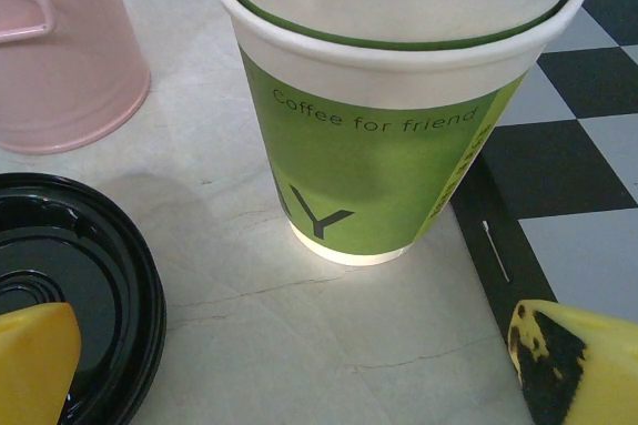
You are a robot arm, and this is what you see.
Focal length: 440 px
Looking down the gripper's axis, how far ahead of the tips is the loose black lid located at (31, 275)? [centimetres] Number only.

4.4

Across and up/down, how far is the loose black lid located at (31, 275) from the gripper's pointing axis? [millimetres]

86 to the left and 25 down

